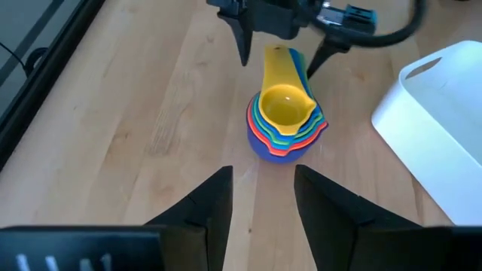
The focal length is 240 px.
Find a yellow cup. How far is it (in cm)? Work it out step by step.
Pixel: (287, 105)
Edge pixels: (259, 101), (301, 80)
Size in the image = sqrt((301 - 259)^2 + (101 - 80)^2) = 47 px
True size: about 5.0 cm
Depth = focal length * true size / size in the image = 240 * 5.0 / 47 = 25.5 cm
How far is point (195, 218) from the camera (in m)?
0.06
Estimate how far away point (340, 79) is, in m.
0.36
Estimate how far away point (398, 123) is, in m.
0.28
